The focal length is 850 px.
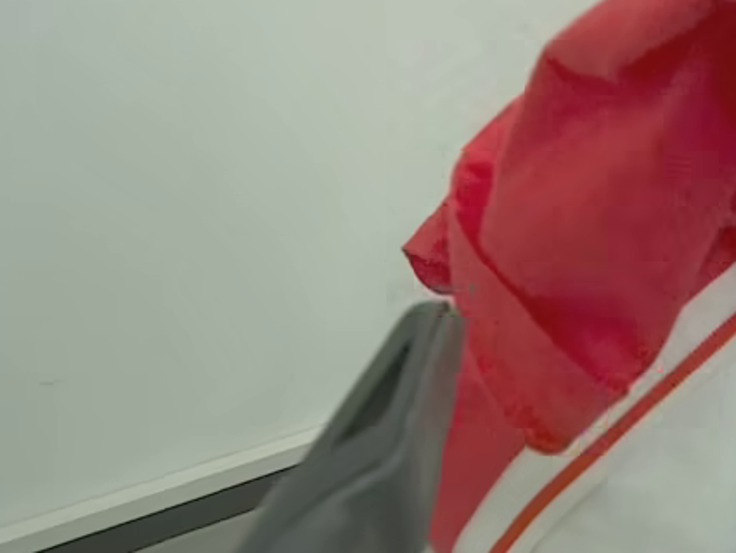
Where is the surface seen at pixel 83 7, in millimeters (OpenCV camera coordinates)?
(-165, -162, 566)

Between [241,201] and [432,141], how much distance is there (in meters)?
0.16

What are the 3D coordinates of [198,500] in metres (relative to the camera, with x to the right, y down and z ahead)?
(-0.140, 0.193, 0.800)

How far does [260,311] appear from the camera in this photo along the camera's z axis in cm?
72.7

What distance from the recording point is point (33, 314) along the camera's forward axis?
2.149 feet

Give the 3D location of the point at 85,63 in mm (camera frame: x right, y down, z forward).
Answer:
(-168, -132, 582)

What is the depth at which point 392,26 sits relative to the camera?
2.110 feet

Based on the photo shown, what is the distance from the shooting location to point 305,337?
0.76m

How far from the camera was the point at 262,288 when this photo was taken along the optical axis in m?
0.72

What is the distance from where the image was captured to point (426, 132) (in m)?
0.70

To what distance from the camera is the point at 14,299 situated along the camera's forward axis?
2.113 feet

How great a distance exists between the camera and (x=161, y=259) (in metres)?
0.67

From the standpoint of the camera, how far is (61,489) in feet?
2.41
